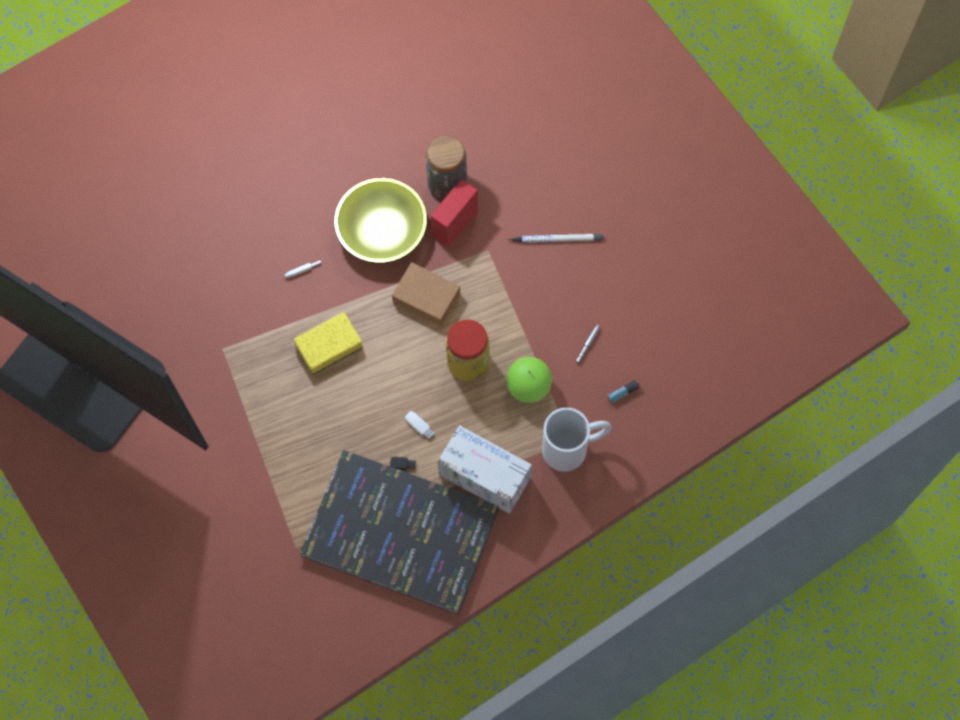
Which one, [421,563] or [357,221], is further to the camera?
[357,221]

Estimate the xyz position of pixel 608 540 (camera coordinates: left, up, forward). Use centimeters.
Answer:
(-24.3, -34.1, 310.8)

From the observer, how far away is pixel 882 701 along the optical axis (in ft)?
9.84

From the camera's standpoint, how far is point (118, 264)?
8.482 feet

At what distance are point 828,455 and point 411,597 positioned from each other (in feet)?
3.59

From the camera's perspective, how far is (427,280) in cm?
253.6

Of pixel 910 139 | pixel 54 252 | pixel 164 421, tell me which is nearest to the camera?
pixel 164 421

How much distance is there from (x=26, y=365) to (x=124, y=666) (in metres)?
0.49

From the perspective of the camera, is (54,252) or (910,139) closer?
(54,252)

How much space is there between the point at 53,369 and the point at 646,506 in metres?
1.18

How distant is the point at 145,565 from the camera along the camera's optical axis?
95.28 inches

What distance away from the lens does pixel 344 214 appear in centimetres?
258.5

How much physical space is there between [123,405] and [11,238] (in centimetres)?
34.7

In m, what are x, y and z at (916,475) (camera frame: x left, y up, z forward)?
(-0.684, -0.181, 2.579)

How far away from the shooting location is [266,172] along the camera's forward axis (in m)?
2.64

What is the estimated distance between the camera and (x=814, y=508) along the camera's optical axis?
6.942ft

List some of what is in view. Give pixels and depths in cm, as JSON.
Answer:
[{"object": "box", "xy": [484, 469], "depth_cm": 239.1}, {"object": "monitor", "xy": [83, 371], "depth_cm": 250.9}]

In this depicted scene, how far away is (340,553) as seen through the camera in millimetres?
2406
